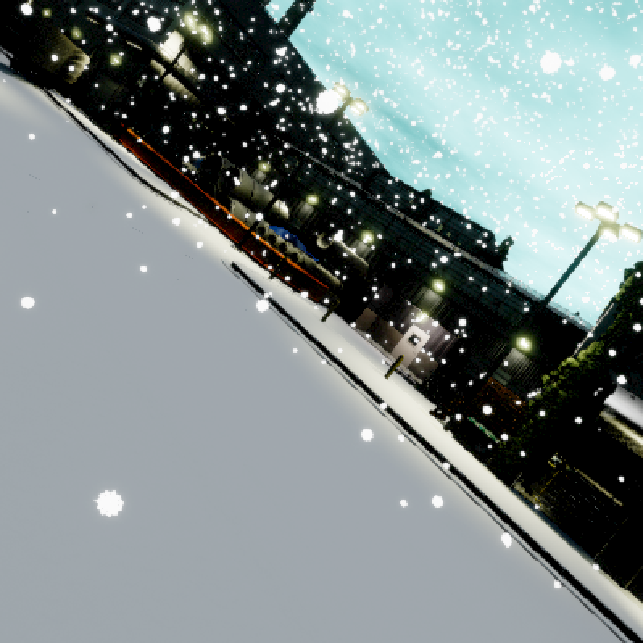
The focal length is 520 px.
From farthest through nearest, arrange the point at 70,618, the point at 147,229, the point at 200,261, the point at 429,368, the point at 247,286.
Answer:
the point at 429,368, the point at 247,286, the point at 200,261, the point at 147,229, the point at 70,618

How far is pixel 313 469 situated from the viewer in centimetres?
827

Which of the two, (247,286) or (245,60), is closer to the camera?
(247,286)

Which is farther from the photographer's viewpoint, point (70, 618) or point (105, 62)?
point (105, 62)

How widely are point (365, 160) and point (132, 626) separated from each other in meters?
57.2

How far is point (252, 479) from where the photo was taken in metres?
6.60

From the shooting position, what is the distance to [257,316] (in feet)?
51.9

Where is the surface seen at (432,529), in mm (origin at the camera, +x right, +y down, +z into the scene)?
(2002, 3682, 9721)

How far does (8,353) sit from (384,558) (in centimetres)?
531

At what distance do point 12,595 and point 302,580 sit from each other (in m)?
2.92

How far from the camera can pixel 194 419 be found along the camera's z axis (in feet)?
22.7

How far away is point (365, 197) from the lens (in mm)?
35229

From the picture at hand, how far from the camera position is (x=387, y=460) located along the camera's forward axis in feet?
38.5

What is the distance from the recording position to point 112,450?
5.13 metres

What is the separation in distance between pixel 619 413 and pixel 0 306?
25947mm

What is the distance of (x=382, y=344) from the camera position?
34.1m

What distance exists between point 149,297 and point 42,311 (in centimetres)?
358

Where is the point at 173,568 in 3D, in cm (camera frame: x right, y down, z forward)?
(-120, 196, 438)

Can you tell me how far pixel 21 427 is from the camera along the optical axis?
14.8 feet

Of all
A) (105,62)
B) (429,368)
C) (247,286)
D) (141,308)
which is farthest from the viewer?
(105,62)

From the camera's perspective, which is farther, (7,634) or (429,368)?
(429,368)

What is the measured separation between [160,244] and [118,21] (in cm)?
3136

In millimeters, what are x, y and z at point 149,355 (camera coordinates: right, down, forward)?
(-2545, 462, 7693)
